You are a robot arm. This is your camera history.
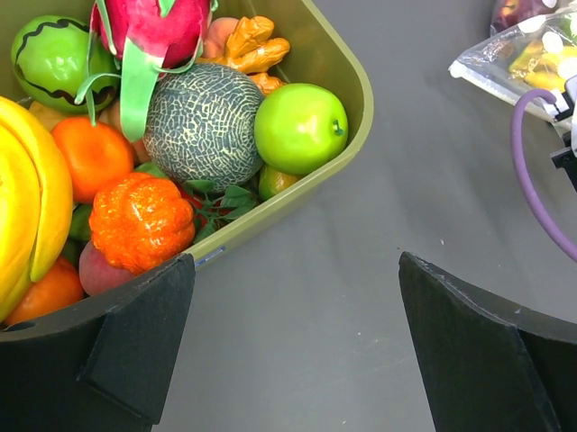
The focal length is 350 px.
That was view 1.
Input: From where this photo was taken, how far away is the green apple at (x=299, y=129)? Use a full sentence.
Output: The camera sees the green apple at (x=299, y=129) at a depth of 27.6 cm.
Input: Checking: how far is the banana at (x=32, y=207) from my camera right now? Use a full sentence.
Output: The camera is separated from the banana at (x=32, y=207) by 23.8 cm.
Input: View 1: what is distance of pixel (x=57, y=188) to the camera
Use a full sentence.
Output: The camera sees pixel (x=57, y=188) at a depth of 25.4 cm.
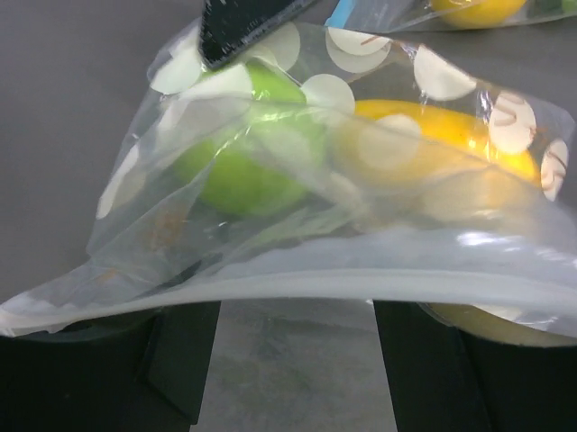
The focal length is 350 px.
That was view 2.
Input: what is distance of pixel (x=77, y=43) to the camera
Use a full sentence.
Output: The camera is separated from pixel (x=77, y=43) by 25.5 cm.
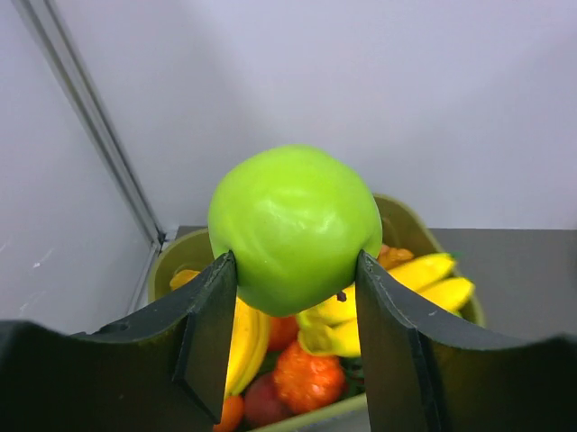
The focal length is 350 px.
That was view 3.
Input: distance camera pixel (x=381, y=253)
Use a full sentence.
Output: The distance between the lens and pixel (x=381, y=253) is 52.6 cm.
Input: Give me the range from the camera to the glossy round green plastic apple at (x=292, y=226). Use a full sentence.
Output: The z-distance from the camera to the glossy round green plastic apple at (x=292, y=226) is 13.0 cm.
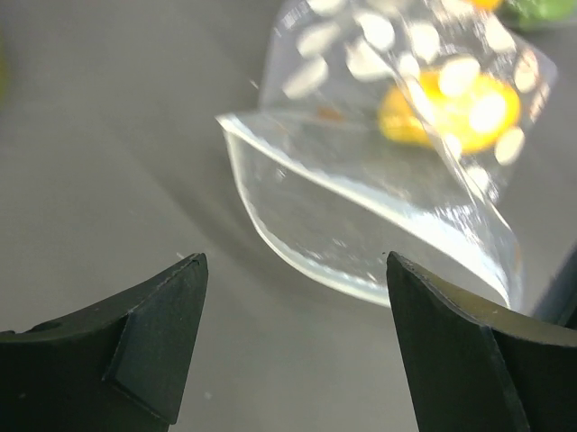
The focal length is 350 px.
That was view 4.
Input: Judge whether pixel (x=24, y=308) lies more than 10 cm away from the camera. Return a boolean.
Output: true
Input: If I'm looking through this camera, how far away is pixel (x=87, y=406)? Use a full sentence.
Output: From the viewpoint of this photo, pixel (x=87, y=406) is 6.8 cm away.
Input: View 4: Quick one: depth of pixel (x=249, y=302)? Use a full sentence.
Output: The z-distance from the camera to pixel (x=249, y=302) is 24.8 cm.
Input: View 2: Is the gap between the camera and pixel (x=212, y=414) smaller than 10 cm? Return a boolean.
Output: false
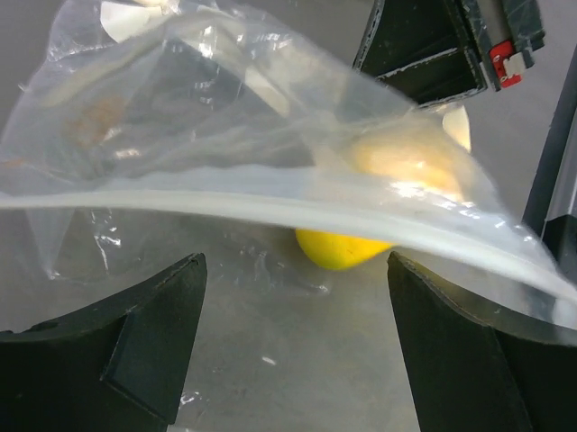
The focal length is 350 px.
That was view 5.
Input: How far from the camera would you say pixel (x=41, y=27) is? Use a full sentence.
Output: The depth at pixel (x=41, y=27) is 19.0 cm.
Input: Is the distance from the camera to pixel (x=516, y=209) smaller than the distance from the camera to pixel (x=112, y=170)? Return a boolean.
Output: false
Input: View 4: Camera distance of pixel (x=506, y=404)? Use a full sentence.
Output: Relative to the camera, pixel (x=506, y=404) sits at a depth of 6.5 cm.
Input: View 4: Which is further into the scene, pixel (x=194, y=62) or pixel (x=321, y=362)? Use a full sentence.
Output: Of pixel (x=194, y=62) and pixel (x=321, y=362), the one farther from the camera is pixel (x=194, y=62).
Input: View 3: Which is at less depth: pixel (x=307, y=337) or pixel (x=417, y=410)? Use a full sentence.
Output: Of pixel (x=307, y=337) and pixel (x=417, y=410), the one in front from the camera's view is pixel (x=417, y=410).
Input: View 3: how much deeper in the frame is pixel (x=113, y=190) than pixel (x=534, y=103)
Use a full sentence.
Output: Taking pixel (x=534, y=103) as the reference, pixel (x=113, y=190) is farther away by 8.8 cm.
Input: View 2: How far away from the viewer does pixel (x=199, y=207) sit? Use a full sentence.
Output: Pixel (x=199, y=207) sits 17.4 cm from the camera.
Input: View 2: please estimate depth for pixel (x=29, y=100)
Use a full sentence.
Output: Pixel (x=29, y=100) is at a depth of 23.7 cm.
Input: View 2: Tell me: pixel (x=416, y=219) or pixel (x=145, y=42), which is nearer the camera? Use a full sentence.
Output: Between pixel (x=416, y=219) and pixel (x=145, y=42), the one more in the foreground is pixel (x=416, y=219).
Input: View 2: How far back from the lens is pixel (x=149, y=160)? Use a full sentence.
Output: The distance from the camera to pixel (x=149, y=160) comes out to 18.7 cm.
